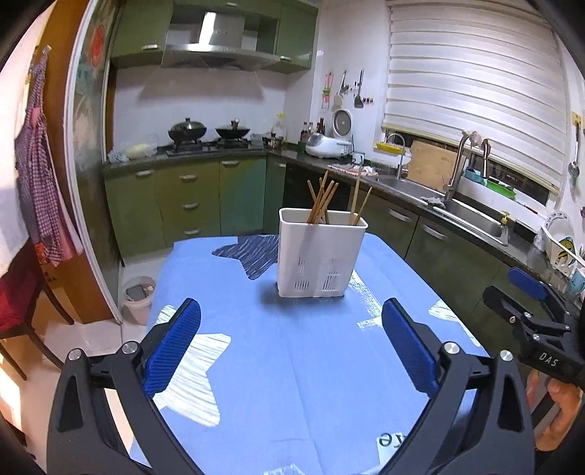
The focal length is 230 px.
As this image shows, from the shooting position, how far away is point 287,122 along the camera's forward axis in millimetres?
2122

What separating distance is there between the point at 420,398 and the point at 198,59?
216.8cm

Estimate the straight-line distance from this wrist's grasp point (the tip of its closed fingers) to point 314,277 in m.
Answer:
0.272

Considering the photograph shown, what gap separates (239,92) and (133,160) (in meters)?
1.208

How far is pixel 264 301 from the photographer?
405 mm

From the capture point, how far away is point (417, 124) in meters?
1.237

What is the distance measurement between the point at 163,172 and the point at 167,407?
1489 millimetres

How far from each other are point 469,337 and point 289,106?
238.7cm

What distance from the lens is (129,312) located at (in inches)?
42.57

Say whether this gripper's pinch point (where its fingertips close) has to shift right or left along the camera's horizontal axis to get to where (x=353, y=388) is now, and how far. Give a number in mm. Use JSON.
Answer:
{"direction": "right", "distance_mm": 88}

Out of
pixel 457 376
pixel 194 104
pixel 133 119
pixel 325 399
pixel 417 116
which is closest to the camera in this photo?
pixel 457 376

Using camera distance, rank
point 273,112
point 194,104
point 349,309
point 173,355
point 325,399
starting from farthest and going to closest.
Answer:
point 273,112 > point 194,104 > point 349,309 > point 325,399 > point 173,355

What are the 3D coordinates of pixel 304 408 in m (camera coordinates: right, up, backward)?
(0.017, -0.218, -0.229)

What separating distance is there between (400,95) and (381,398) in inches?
69.99

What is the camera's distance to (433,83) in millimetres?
1012

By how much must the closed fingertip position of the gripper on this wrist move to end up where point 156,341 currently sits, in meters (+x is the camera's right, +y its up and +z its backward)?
(-0.054, -0.007, 0.058)

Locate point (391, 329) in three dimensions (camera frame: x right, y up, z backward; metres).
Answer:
(0.051, -0.046, -0.099)

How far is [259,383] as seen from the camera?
0.846ft

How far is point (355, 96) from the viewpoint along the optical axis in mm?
1500

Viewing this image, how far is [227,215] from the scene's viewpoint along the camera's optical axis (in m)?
1.785

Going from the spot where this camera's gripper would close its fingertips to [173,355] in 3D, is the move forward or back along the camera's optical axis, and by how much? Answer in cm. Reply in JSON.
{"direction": "back", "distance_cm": 5.2}

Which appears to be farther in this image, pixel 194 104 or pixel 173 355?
pixel 194 104

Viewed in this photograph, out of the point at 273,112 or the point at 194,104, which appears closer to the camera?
the point at 194,104

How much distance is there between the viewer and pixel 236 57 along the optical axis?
129.8cm

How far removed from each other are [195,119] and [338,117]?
1.264 metres

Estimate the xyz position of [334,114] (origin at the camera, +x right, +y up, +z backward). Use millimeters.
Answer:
(360, 1024, -1623)

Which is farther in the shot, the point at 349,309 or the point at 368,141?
the point at 368,141
